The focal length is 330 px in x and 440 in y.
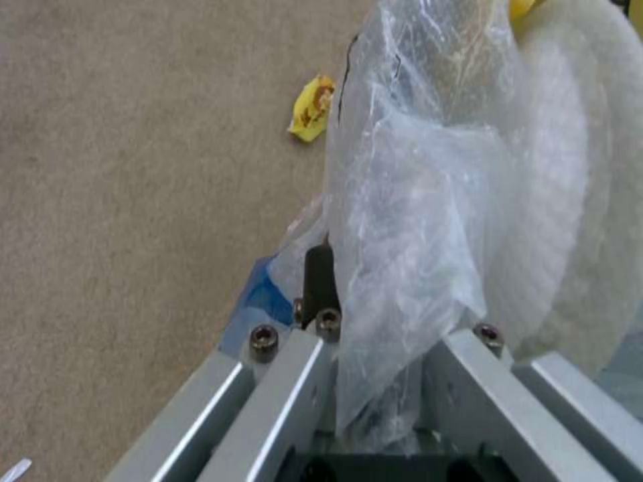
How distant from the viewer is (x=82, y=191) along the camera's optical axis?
355mm

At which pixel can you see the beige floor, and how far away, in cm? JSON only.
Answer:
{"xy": [120, 201], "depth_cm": 36.2}

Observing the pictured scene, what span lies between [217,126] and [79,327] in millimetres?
225

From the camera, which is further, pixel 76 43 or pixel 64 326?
pixel 76 43

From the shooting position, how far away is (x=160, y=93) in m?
0.412

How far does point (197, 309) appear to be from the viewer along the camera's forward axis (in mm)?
348

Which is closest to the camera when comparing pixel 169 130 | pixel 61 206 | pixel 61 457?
pixel 61 457

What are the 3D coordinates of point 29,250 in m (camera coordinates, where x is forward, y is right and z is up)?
(0.328, -0.293, -0.006)

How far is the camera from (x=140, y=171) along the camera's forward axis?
0.376 metres

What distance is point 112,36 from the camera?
42.1 cm

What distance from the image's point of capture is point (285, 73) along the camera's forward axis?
18.48 inches

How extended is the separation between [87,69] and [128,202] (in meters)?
0.149

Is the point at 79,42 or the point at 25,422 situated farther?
the point at 79,42

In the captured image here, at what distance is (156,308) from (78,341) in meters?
0.072

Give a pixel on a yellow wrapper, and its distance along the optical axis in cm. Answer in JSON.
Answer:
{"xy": [309, 111], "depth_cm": 44.3}

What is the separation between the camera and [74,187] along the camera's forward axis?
1.160 ft

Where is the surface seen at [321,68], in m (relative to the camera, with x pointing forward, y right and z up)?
(0.487, 0.001, 0.194)

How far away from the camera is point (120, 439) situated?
30.0 cm

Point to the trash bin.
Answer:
(416, 220)

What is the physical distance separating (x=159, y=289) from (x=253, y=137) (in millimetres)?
181
